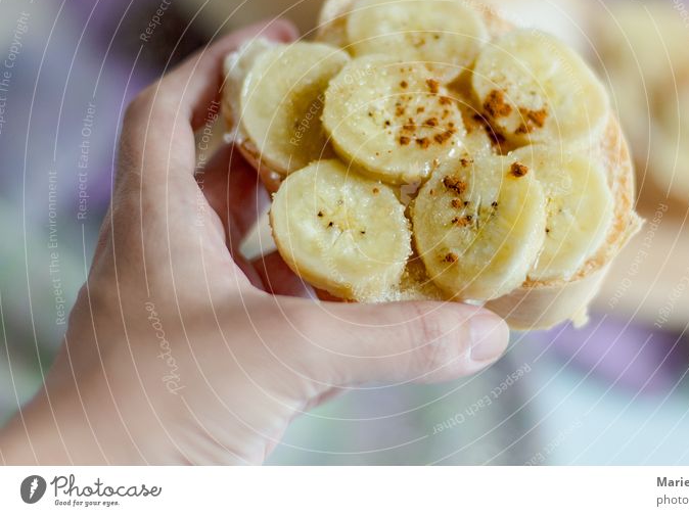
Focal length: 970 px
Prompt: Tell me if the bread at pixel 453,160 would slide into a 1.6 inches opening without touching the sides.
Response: No.

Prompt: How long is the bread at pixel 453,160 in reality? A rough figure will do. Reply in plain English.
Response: Estimated 4 inches.

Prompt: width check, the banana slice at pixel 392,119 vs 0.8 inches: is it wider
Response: Yes.

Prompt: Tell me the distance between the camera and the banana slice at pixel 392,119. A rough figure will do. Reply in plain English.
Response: Around 8 inches.

